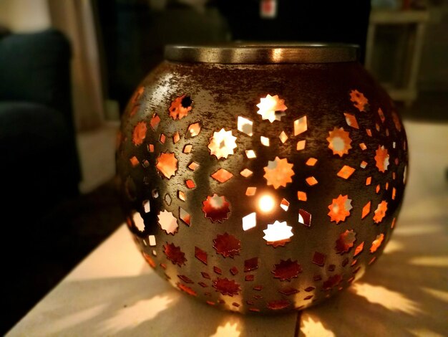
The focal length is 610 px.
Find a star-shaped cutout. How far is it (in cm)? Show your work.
Pixel: (278, 173)
Opposite edges: (268, 185), (287, 160)
Span in the image = √((287 − 268)² + (185 − 160)²) = 31 px
True span ≈ 1.8 cm
Distance = focal length × true span / span in the image = 610 × 1.8 / 31 = 35.4 cm
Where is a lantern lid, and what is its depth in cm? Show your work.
Pixel: (262, 52)
Opposite edges: (164, 54), (356, 52)
Span in the image = √((356 − 164)² + (54 − 52)²) = 192 px
True span ≈ 11.8 cm
Distance = focal length × true span / span in the image = 610 × 11.8 / 192 = 37.5 cm
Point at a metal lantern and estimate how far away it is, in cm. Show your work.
Pixel: (260, 173)
Opposite edges: (117, 168), (404, 177)
Span in the image = √((404 − 117)² + (177 − 168)²) = 287 px
True span ≈ 17.6 cm
Distance = focal length × true span / span in the image = 610 × 17.6 / 287 = 37.4 cm
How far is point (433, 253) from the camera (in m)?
0.520
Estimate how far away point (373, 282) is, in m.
0.479
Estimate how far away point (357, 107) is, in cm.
37.9
